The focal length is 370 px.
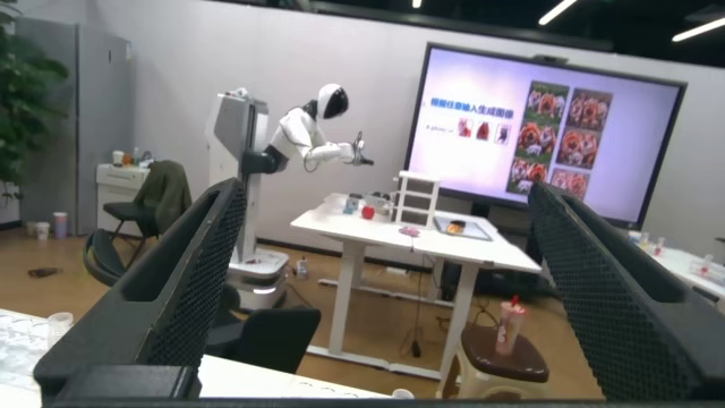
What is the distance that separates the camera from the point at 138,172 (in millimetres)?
3064

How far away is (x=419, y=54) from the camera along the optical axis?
3156mm

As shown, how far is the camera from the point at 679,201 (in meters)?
3.04

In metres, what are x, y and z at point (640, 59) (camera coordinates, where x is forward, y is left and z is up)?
(2.843, -2.196, 1.157)

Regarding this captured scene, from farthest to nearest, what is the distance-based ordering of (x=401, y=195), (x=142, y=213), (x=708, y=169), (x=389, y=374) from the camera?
(x=708, y=169) > (x=142, y=213) > (x=401, y=195) > (x=389, y=374)

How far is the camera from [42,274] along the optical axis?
2.33 meters

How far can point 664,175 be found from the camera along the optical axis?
3.03 m

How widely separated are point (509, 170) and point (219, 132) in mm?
2134

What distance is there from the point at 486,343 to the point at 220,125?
181.7 centimetres

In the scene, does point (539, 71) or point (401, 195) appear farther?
point (539, 71)

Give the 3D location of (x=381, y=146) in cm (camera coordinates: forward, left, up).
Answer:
(332.4, -19.4, 54.8)

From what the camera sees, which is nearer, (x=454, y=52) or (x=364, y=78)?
(x=454, y=52)

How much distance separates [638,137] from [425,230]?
1952 mm

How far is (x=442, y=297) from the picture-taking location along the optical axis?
289.8 centimetres

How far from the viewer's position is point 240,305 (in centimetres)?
223.6

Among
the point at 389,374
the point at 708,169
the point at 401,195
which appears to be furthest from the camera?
the point at 708,169

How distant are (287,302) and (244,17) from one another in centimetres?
250.5

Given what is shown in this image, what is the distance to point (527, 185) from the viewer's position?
113.55 inches

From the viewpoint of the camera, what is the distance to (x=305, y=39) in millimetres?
3230

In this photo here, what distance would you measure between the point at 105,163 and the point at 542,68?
3656 mm

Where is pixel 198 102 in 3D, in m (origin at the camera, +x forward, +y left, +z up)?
(3.419, 1.503, 0.981)

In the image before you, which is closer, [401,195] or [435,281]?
[401,195]

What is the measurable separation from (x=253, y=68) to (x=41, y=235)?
218.7 cm
